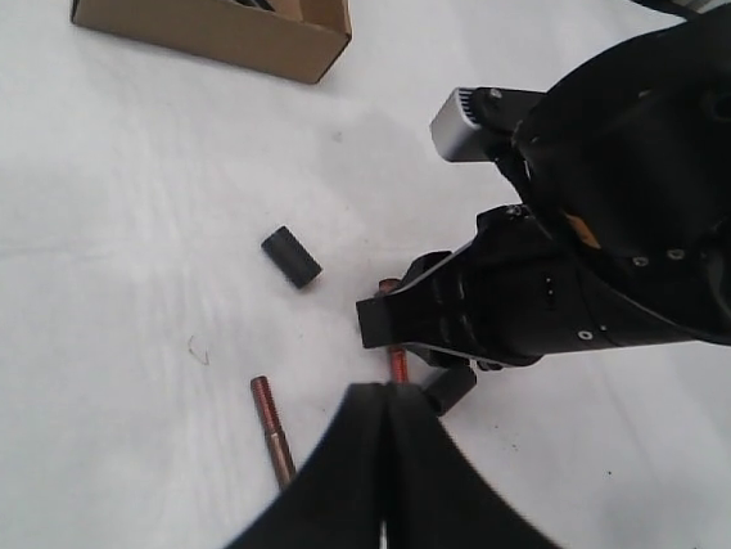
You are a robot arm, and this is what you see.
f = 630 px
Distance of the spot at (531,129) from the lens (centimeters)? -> 20.3 centimeters
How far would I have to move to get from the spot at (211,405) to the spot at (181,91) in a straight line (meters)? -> 0.184 meters
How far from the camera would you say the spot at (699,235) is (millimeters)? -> 191 millimeters
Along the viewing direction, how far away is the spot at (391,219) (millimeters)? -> 422 millimeters
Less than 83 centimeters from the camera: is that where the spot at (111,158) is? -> Yep
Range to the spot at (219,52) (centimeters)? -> 38.5 centimeters
